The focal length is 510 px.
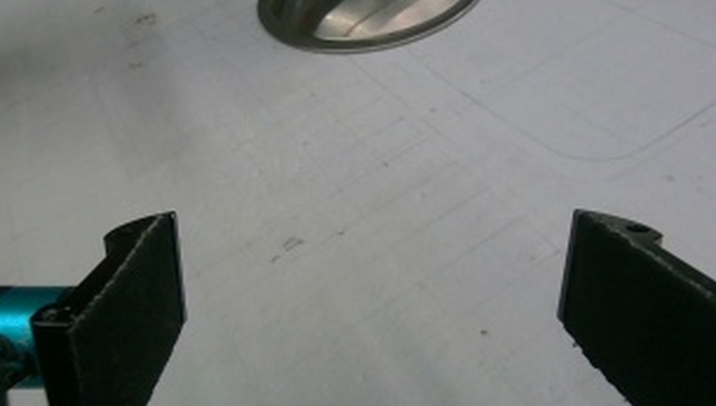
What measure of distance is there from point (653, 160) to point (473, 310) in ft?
0.325

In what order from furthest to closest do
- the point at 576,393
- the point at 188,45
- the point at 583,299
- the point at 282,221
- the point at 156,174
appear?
1. the point at 188,45
2. the point at 156,174
3. the point at 282,221
4. the point at 576,393
5. the point at 583,299

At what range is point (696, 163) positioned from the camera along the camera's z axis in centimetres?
20.9

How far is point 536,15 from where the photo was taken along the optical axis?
11.20 inches

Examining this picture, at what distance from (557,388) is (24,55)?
39.2 cm

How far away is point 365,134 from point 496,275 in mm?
95

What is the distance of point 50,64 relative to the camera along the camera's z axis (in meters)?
0.337

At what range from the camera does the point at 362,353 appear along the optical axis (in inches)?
6.98

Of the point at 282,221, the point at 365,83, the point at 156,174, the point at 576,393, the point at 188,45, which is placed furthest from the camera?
the point at 188,45

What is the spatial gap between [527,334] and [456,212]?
0.057m

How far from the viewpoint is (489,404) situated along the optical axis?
0.161 metres

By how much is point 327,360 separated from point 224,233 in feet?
0.253

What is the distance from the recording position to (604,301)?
0.094 m

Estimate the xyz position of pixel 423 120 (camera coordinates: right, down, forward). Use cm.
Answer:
(3.1, -3.9, 24.7)

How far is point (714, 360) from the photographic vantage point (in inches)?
2.76

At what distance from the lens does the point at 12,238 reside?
23.8 cm

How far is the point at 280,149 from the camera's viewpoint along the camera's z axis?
0.249 m

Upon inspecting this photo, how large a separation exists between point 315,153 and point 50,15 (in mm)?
290

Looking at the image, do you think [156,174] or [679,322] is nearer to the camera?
[679,322]

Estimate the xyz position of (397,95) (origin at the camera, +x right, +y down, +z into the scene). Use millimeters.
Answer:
(20, -54, 261)

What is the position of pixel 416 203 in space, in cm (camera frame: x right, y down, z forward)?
(2.4, 0.0, 21.6)

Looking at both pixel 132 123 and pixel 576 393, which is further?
pixel 132 123

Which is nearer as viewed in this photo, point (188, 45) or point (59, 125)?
point (59, 125)
